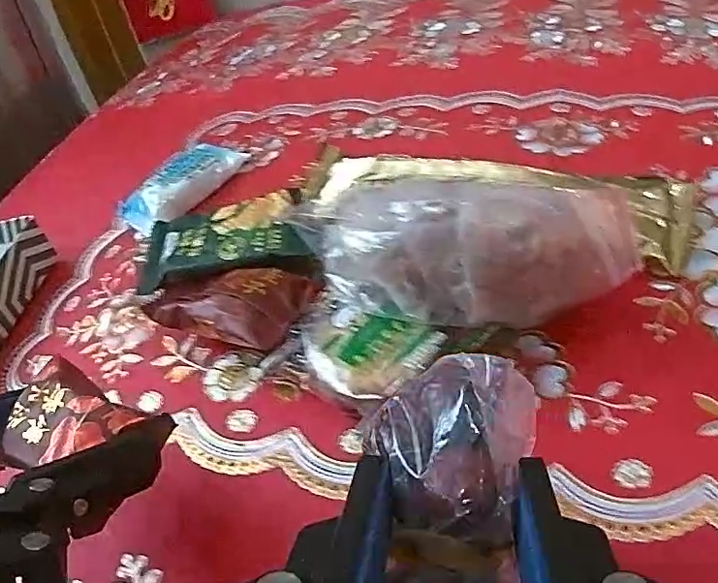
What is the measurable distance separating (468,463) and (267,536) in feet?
0.390

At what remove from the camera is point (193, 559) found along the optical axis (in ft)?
0.631

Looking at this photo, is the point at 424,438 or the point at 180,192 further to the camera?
the point at 180,192

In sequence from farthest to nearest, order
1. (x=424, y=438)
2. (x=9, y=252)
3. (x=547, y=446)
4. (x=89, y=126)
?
(x=89, y=126) → (x=9, y=252) → (x=547, y=446) → (x=424, y=438)

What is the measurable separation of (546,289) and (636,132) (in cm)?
17.3

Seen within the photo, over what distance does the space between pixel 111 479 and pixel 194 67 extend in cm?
52.7

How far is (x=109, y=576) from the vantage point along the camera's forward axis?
0.195m

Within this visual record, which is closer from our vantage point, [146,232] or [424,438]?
[424,438]

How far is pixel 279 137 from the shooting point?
1.301 feet

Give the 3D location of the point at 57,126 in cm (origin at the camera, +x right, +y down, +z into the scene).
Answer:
(-44.3, -23.8, 76.5)

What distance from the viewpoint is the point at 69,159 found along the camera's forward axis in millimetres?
511

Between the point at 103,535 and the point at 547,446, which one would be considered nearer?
the point at 547,446

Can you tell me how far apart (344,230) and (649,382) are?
12.4 centimetres

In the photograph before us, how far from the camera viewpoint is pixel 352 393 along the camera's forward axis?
20.1cm

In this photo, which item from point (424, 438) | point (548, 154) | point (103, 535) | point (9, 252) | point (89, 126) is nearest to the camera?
point (424, 438)

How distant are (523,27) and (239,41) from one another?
0.317m

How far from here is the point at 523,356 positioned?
0.214 metres

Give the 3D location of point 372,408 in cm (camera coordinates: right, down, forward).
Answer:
(0.4, 4.0, 20.0)

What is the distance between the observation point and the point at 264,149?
15.31 inches

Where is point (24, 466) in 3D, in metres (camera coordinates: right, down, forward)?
(-0.115, 0.056, 0.173)

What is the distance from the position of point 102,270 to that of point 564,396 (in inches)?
10.92

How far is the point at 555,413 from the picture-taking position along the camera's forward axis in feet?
0.638

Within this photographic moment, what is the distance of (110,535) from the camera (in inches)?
8.21
